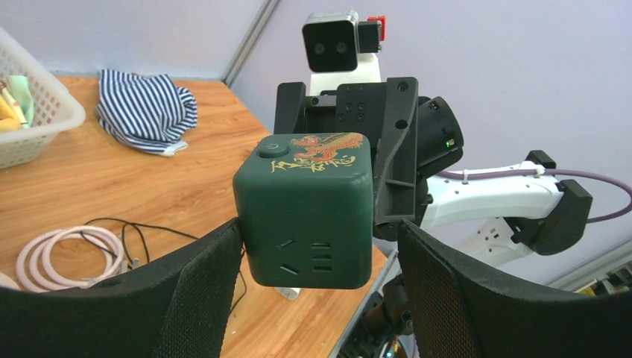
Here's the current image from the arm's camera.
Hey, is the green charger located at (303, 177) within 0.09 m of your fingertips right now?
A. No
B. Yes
B.

